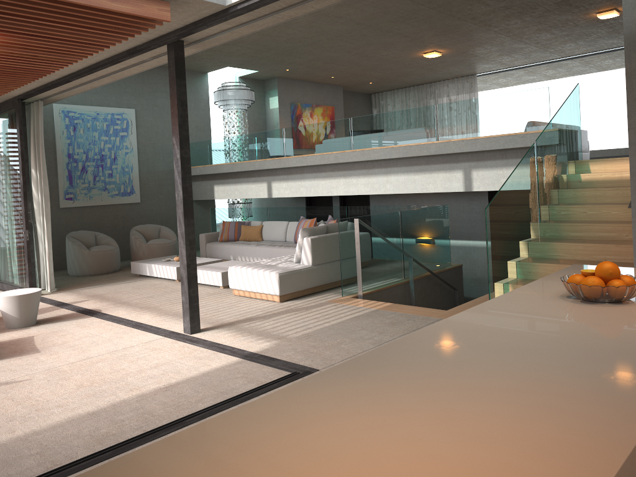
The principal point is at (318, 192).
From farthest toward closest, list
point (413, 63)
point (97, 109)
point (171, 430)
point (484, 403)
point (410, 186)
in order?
1. point (413, 63)
2. point (97, 109)
3. point (410, 186)
4. point (171, 430)
5. point (484, 403)

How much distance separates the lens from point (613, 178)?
649 cm

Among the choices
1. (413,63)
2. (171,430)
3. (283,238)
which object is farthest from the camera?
(413,63)

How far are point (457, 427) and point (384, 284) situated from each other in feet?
21.1

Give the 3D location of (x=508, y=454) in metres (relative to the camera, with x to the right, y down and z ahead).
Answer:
(0.37, 0.51, 1.06)

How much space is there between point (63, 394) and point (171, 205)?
28.8 feet

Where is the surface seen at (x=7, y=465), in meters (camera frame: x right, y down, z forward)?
(-1.71, 1.51, 3.03)

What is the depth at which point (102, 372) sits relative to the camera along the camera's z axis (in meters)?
4.52

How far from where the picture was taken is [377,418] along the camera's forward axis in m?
1.26

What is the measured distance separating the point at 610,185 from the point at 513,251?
184 cm

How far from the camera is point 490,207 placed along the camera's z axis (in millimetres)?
5300

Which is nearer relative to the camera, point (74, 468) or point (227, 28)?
point (74, 468)

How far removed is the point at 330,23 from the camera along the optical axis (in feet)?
32.5

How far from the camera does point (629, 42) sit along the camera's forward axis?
4046mm

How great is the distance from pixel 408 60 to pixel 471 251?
550cm

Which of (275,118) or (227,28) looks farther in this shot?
(275,118)

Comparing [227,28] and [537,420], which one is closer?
[537,420]

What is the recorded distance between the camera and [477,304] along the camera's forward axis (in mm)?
6132

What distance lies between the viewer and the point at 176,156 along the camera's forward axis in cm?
549

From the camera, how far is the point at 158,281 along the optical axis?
350 inches

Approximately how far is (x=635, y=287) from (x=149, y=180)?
11.3m

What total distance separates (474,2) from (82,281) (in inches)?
318

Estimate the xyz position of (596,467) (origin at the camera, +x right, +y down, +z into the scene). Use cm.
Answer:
(51, 50, 100)
